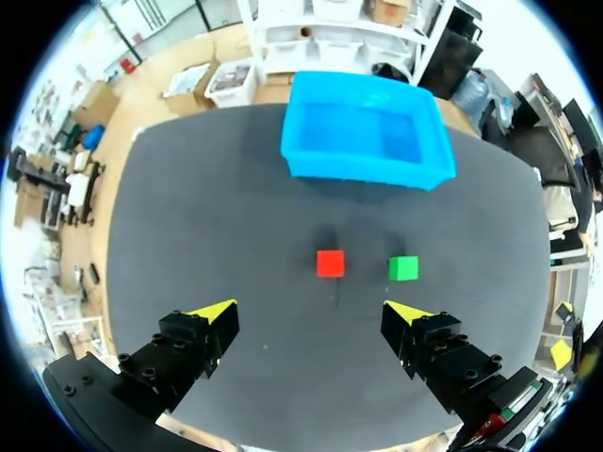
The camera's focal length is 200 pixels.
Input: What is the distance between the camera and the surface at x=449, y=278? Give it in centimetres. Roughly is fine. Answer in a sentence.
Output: The camera is separated from the surface at x=449, y=278 by 25 cm.
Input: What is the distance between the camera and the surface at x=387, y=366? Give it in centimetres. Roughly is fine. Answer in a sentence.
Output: The camera is separated from the surface at x=387, y=366 by 23 cm.
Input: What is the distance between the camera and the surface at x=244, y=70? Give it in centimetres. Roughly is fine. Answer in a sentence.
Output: The camera is separated from the surface at x=244, y=70 by 104 cm.
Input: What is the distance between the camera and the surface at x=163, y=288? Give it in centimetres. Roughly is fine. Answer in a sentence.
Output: The camera is separated from the surface at x=163, y=288 by 25 cm.
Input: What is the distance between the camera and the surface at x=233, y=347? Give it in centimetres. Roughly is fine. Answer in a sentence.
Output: The camera is separated from the surface at x=233, y=347 by 24 cm.
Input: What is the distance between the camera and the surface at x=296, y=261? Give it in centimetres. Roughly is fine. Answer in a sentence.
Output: The camera is separated from the surface at x=296, y=261 by 26 cm.
